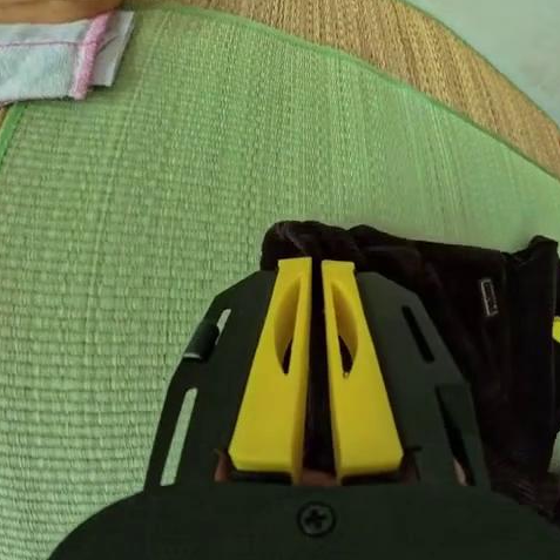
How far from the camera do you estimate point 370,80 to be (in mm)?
461

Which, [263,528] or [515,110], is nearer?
[263,528]

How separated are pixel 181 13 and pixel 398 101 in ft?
1.191

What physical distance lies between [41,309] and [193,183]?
180 millimetres

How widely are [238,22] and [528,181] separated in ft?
2.348

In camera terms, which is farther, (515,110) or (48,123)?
(515,110)

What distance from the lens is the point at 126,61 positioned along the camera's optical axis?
315 millimetres

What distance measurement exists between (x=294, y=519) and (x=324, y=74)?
512 mm

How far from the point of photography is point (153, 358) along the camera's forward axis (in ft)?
0.869

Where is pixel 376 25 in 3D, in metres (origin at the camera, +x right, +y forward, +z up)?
(0.177, 0.516, 0.502)

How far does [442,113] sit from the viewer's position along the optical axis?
52.3cm

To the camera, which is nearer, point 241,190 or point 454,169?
point 241,190

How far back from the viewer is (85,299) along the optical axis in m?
0.253

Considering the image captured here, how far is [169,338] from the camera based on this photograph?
0.274 m

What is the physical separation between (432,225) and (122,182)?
390 millimetres

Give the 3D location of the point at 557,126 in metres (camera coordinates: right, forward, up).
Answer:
(1.067, 0.911, 0.604)

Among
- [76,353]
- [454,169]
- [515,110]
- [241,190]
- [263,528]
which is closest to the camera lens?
[263,528]

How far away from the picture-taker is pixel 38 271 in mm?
244

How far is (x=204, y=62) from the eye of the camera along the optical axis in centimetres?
35.4

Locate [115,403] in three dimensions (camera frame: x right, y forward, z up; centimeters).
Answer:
(-13.6, 24.4, -10.0)

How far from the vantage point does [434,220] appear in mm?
435

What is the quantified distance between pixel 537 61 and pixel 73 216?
123.0cm

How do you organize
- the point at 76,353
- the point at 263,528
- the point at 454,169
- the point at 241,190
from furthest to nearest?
the point at 454,169 > the point at 241,190 > the point at 76,353 > the point at 263,528
